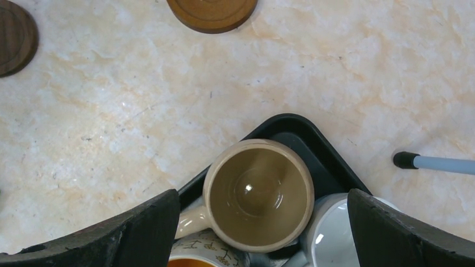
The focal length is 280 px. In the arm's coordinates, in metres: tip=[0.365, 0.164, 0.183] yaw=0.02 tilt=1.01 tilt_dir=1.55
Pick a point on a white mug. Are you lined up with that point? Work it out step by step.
White mug: at (325, 262)
Where the gripper would land if lowered straight down: (255, 197)
Error right in the picture ≈ 0.056 m
Error up in the picture ≈ -0.053 m
Picture right, in the arm's axes = (cos(yaw), sin(yaw)) = (cos(0.02), sin(0.02)) = (1.000, 0.020)
Picture up, in the arm's axes = (-sin(yaw), cos(yaw)) = (-0.020, 1.000)
Move = error right × picture right + error up × picture up = 0.056 × (1.000, 0.020) + (-0.053) × (-0.020, 1.000) = (0.057, -0.052) m
Target = tip + move = (0.365, 0.164) + (0.057, -0.052) = (0.422, 0.112) m
Length of the move = √(0.057² + (-0.052)²) = 0.077 m
Lined up (within 0.02 m)? 0.077 ≥ 0.02, so no
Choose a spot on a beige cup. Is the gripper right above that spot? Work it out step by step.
Beige cup: at (256, 210)
Where the gripper would land if lowered straight down: (255, 197)
Error right in the picture ≈ 0.000 m
Error up in the picture ≈ -0.014 m
Picture right, in the arm's axes = (cos(yaw), sin(yaw)) = (cos(0.02), sin(0.02)) = (1.000, 0.020)
Picture up, in the arm's axes = (-sin(yaw), cos(yaw)) = (-0.020, 1.000)
Move = error right × picture right + error up × picture up = 0.000 × (1.000, 0.020) + (-0.014) × (-0.020, 1.000) = (0.000, -0.014) m
Target = tip + move = (0.365, 0.164) + (0.000, -0.014) = (0.365, 0.150) m
Length of the move = √(0.000² + (-0.014)²) = 0.014 m
Lined up (within 0.02 m)? 0.014 < 0.02, so yes
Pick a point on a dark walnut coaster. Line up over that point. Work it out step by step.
Dark walnut coaster: at (212, 16)
Where the gripper would land if lowered straight down: (255, 197)
Error right in the picture ≈ -0.053 m
Error up in the picture ≈ 0.203 m
Picture right, in the arm's axes = (cos(yaw), sin(yaw)) = (cos(0.02), sin(0.02)) = (1.000, 0.020)
Picture up, in the arm's axes = (-sin(yaw), cos(yaw)) = (-0.020, 1.000)
Move = error right × picture right + error up × picture up = -0.053 × (1.000, 0.020) + 0.203 × (-0.020, 1.000) = (-0.057, 0.202) m
Target = tip + move = (0.365, 0.164) + (-0.057, 0.202) = (0.308, 0.366) m
Length of the move = √((-0.057)² + 0.202²) = 0.210 m
Lined up to begin with (within 0.02 m)? 0.210 ≥ 0.02, so no
